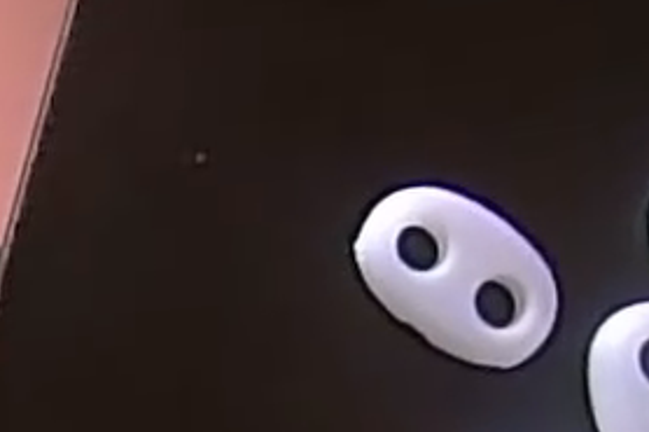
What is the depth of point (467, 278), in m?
0.171
